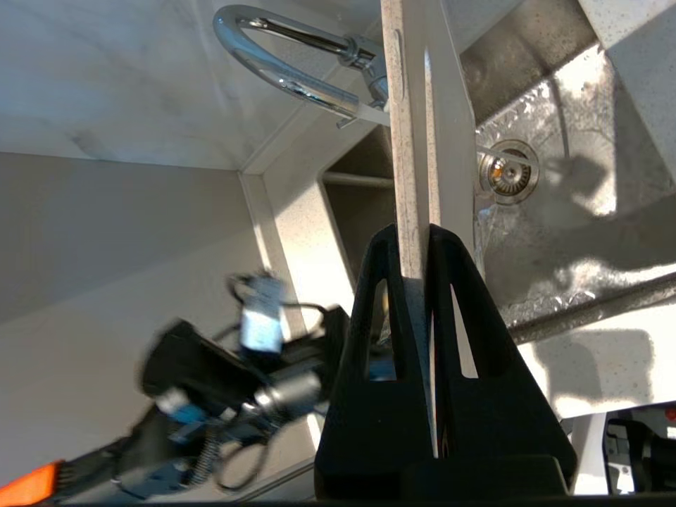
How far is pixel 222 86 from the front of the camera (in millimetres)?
826

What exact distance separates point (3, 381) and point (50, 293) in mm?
147

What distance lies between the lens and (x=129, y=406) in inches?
30.10

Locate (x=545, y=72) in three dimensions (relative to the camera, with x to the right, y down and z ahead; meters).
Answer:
(0.364, -0.318, 0.765)

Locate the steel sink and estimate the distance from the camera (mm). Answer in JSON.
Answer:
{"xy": [589, 212], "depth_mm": 723}

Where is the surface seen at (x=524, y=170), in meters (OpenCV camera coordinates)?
(0.350, -0.155, 0.822)

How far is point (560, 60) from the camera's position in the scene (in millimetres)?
743

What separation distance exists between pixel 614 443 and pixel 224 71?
1.301 meters

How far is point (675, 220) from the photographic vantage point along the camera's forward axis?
2.040 feet

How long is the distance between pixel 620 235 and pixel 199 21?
72.2 centimetres

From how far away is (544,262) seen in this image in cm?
77.8

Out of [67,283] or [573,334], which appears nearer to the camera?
[573,334]

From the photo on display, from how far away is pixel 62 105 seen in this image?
771 millimetres

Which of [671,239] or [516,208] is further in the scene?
[516,208]

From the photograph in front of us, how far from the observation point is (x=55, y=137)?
2.723ft

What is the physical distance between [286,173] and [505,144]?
0.480m

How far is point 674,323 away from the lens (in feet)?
1.541

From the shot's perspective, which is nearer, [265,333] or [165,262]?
[265,333]
